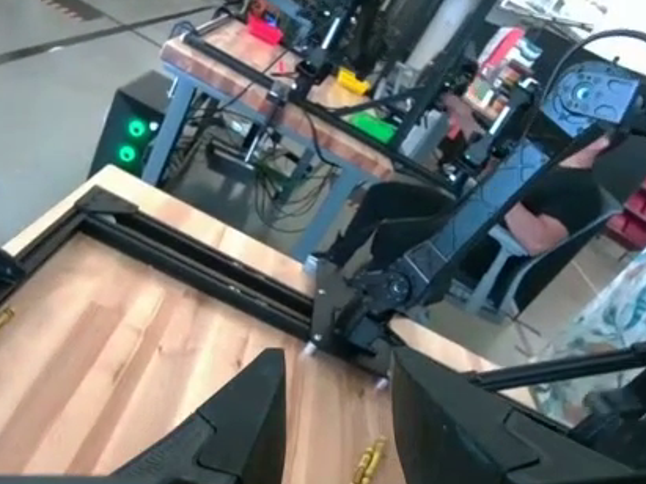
The fingertips would draw even with the yellow crayon at pixel 0,319 after a forward move of 309 mm.
The side offset from the fingertips to the yellow crayon at pixel 0,319 works out to 270 mm to the left.
